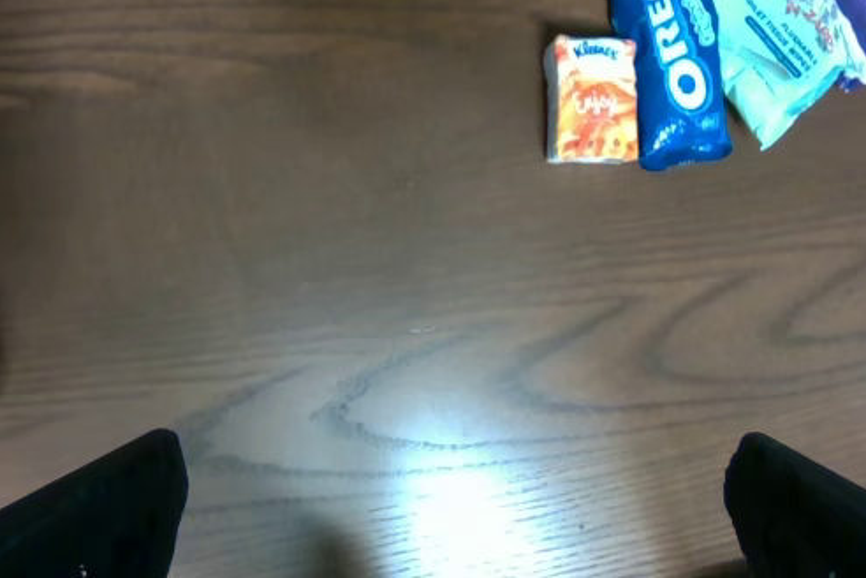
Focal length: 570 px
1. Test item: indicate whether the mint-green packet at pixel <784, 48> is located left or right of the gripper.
right
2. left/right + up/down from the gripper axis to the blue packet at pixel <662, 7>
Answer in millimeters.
right by 125 mm and up by 59 mm
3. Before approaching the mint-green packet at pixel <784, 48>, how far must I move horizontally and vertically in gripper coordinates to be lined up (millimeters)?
right by 202 mm and up by 37 mm
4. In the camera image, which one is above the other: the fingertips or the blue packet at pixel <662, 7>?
the blue packet at pixel <662, 7>
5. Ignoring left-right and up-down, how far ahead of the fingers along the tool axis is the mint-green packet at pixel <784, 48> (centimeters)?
29.8 cm
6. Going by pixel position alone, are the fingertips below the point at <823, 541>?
no
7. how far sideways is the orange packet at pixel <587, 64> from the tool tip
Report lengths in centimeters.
right by 7.9 cm
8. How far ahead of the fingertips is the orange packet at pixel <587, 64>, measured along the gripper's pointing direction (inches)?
11.0 in
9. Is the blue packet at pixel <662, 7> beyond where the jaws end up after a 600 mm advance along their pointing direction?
no
